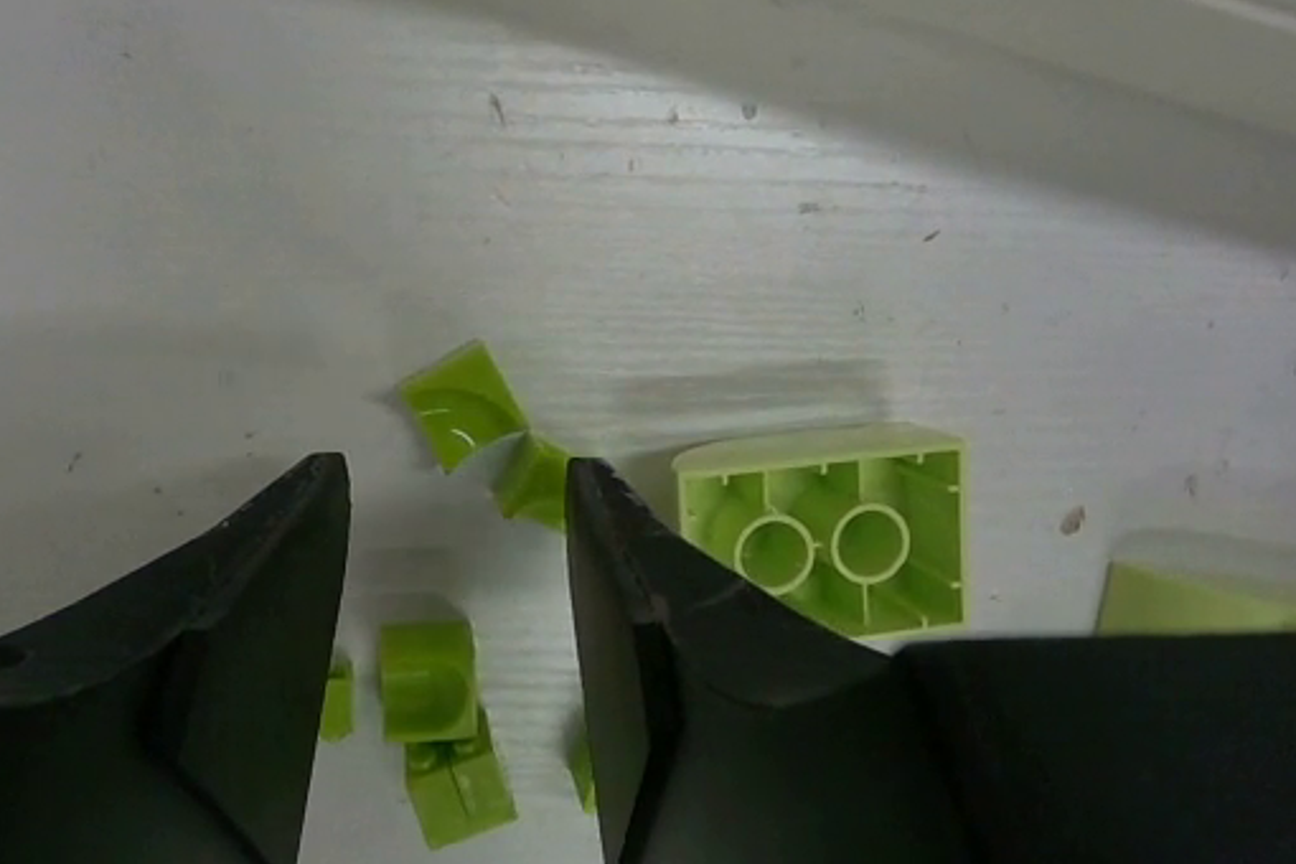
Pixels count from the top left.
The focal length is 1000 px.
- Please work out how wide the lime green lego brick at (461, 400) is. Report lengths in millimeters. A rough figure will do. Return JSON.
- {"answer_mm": 16}
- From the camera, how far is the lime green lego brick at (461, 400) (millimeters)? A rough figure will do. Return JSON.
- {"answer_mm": 163}
